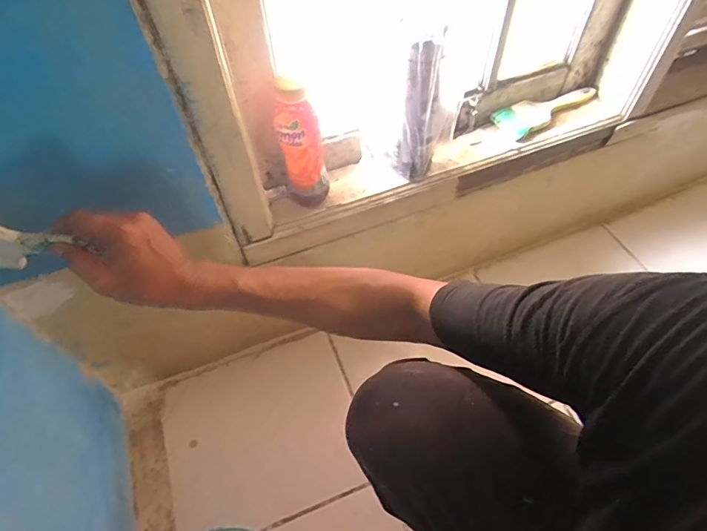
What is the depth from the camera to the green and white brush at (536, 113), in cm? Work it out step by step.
Opposite edges: (498, 129), (596, 90)
Real span across the line of sight ≈ 17.6 cm
Apparent span = √((596 − 498)² + (129 − 90)²) = 105 px
Focal length ≈ 450 px
Distance from the camera = focal length × real span / apparent span = 450 × 17.6 / 105 = 75.4 cm
